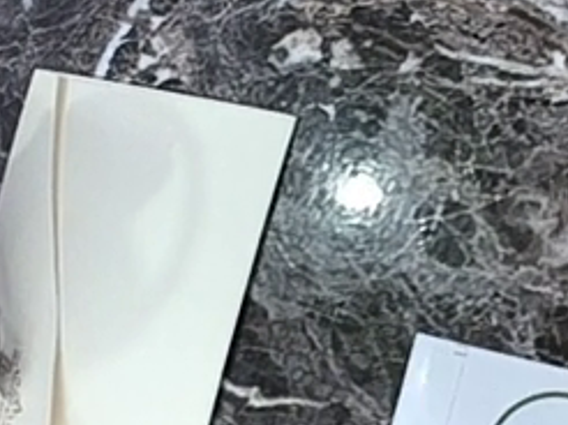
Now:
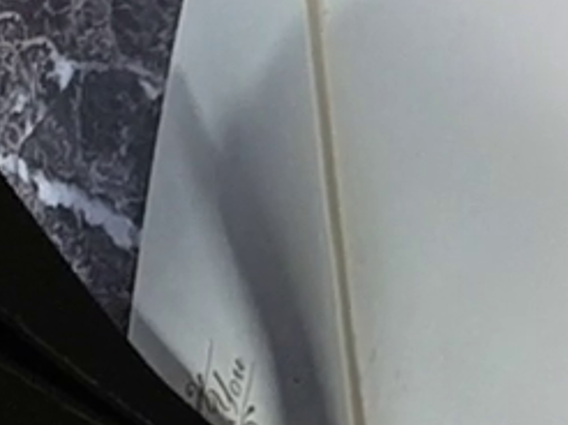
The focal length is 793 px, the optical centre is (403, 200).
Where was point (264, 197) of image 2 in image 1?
[36, 308]
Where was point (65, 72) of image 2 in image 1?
out of view
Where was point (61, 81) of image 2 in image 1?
out of view
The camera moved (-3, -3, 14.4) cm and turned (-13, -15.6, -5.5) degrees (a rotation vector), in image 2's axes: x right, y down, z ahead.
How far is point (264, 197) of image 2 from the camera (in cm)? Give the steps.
Match in image 1: (36, 308)
Lens distortion: too large to triangulate
Depth by eye ≈ 11.6 cm
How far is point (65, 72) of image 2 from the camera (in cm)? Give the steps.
Match in image 1: out of view, so can't triangulate
Depth by eye ≈ 15.2 cm
